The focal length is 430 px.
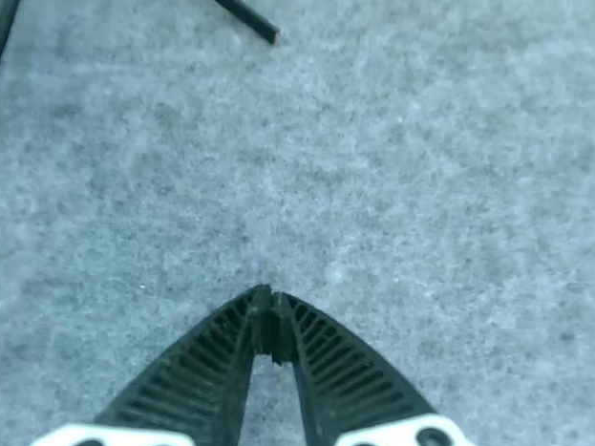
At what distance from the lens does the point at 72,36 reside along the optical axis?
14.9 cm

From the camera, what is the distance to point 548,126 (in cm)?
13.4

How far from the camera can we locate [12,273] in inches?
5.59

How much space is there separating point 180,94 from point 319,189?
0.056 m

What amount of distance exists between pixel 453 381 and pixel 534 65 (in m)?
0.103

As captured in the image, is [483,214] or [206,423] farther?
[483,214]

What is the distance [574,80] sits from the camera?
13.5 cm

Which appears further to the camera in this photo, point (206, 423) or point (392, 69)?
point (392, 69)

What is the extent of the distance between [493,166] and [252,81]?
0.082 m

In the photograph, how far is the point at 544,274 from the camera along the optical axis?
130 millimetres

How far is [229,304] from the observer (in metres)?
0.114

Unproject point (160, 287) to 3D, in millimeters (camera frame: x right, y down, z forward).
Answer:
(-43, 21, 138)

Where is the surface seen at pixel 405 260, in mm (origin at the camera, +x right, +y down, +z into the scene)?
(34, 12, 133)

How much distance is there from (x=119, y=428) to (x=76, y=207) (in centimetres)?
8.7

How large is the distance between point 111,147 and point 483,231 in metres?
0.122

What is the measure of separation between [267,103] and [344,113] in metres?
0.025

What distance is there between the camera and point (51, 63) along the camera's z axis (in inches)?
5.83

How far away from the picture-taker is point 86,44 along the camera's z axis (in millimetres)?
148

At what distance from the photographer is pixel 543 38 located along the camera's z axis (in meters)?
0.137

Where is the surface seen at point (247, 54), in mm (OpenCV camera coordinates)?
(-16, -56, 144)

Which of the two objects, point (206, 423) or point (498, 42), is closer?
point (206, 423)
